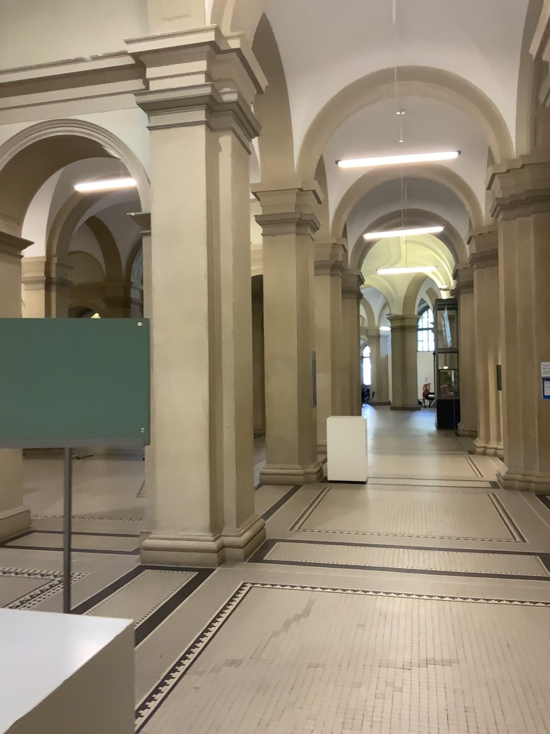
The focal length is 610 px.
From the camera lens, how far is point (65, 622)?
152 centimetres

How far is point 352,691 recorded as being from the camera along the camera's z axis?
10.3 feet

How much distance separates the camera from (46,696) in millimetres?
1229

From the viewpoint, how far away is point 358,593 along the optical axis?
178 inches

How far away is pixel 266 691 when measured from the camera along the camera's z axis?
3152 mm

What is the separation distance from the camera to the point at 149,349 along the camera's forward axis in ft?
6.57

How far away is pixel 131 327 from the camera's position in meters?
1.95

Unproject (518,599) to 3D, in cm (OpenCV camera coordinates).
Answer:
(174, 171, 437)

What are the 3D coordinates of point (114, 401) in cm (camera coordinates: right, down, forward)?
(-50, 13, 193)

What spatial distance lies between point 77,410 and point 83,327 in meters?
0.26

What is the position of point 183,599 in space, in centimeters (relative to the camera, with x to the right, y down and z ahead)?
(-65, 172, 438)

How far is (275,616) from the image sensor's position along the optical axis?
411 centimetres

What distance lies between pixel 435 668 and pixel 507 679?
0.37 meters

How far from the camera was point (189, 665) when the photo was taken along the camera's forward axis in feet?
11.3
